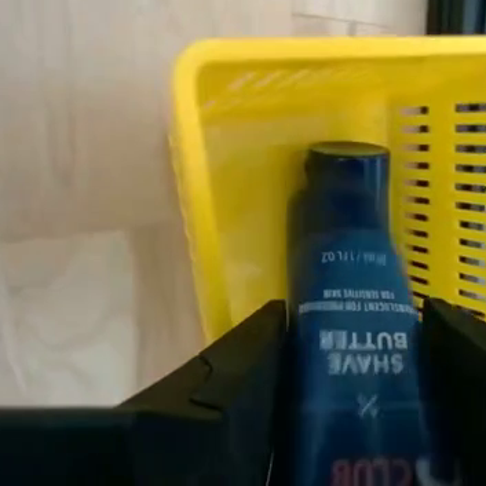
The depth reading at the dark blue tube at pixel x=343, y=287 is 9.5 cm.
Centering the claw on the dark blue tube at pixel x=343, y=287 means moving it 0.3 cm left and 1.3 cm up.
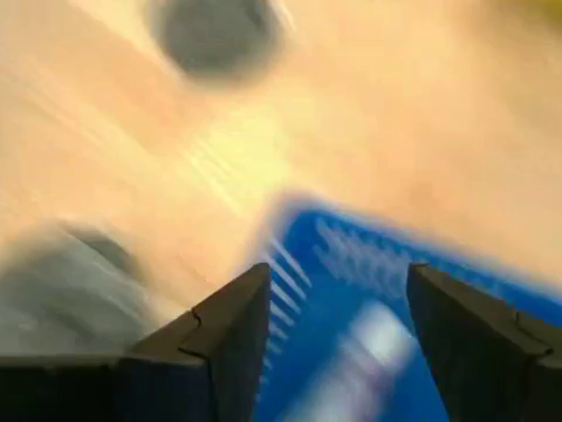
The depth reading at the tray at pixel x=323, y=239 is 21.7 cm.
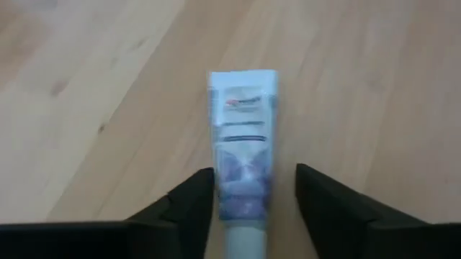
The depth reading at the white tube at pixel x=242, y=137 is 9.6 cm.
